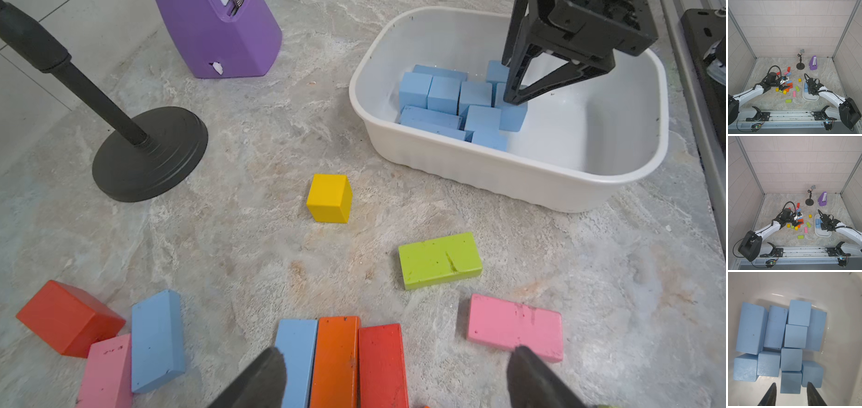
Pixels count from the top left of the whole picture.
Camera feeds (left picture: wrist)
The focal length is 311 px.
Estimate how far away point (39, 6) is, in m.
0.371
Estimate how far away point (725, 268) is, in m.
0.228
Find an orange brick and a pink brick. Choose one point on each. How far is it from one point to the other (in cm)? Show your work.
Orange brick: pixel (333, 370), depth ≈ 20.2 cm
Pink brick: pixel (103, 389), depth ≈ 20.8 cm
Difference in the image plane ≈ 15.7 cm
Depth difference = 20.8 - 20.2 = 0.6 cm
Straight-line distance = √(difference in the image plane² + depth difference²) = √(15.7² + 0.6²) = 15.7 cm
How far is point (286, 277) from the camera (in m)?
0.252
